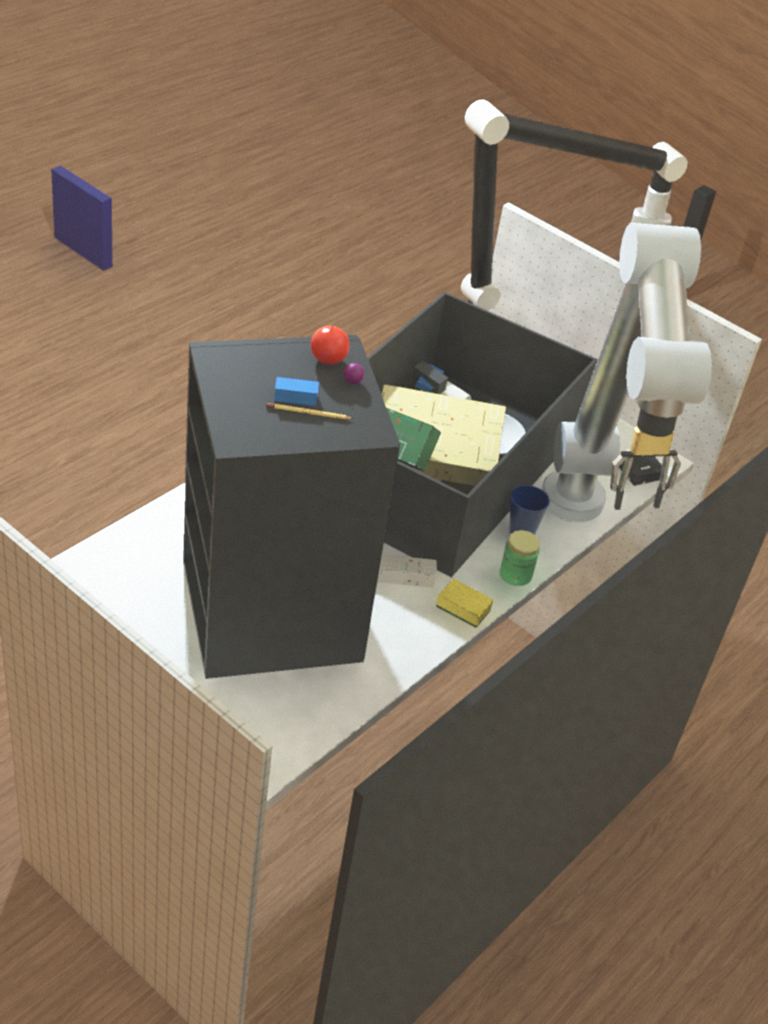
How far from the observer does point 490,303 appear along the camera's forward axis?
3289 millimetres

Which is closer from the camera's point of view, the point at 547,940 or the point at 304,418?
the point at 304,418

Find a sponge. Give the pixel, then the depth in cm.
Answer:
(464, 603), 273.1 cm

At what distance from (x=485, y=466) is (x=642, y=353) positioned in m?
0.609

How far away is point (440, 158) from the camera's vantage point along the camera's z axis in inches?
240.29

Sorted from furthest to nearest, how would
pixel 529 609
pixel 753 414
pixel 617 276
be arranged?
pixel 753 414
pixel 529 609
pixel 617 276

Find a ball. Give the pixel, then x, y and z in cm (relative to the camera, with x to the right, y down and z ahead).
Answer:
(354,373), at (-5.0, -23.7, 236.0)

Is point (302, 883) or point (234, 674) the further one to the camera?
point (302, 883)

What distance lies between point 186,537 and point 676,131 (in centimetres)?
385.4

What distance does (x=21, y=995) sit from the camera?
9.941ft

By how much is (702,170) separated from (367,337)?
174.4cm

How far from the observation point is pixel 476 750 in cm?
238.5

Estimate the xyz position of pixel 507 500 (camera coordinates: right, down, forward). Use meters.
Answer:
(0.264, -0.025, 2.946)

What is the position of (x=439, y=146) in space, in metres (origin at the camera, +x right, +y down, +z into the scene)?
(0.249, -1.638, 6.185)

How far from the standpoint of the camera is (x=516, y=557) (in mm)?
2778

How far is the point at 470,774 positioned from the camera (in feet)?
7.978

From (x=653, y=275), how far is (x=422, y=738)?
0.926 metres

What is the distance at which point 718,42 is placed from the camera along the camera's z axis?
5468 mm

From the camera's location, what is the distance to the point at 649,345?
237.1cm
